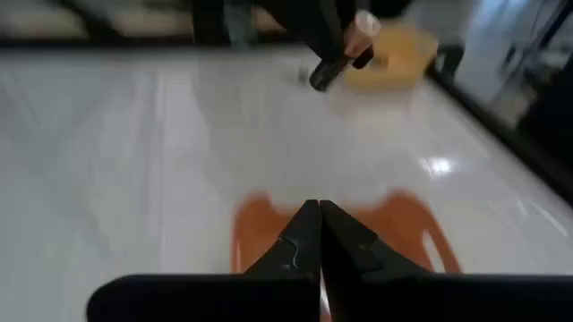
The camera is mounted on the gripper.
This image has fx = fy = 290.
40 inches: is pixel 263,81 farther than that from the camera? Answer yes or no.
No.
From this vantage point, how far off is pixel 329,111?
~16.7 inches.
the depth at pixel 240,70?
~19.2 inches.
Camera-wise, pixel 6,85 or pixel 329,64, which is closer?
Pixel 329,64.
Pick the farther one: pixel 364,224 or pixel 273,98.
Pixel 273,98.
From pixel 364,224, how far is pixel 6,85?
~20.3 inches.
